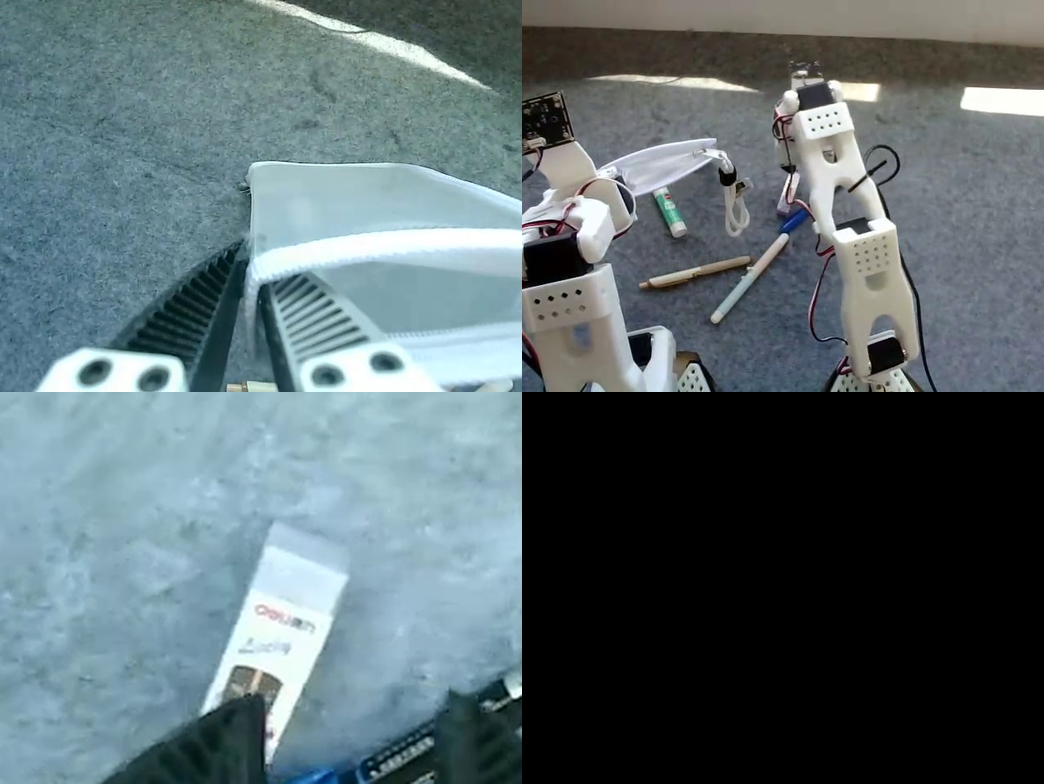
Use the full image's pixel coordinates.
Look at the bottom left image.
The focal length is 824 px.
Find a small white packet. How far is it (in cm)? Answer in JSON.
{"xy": [280, 632], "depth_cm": 15.6}
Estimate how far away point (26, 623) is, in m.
0.168
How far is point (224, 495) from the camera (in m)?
0.157
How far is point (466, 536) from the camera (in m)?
0.158
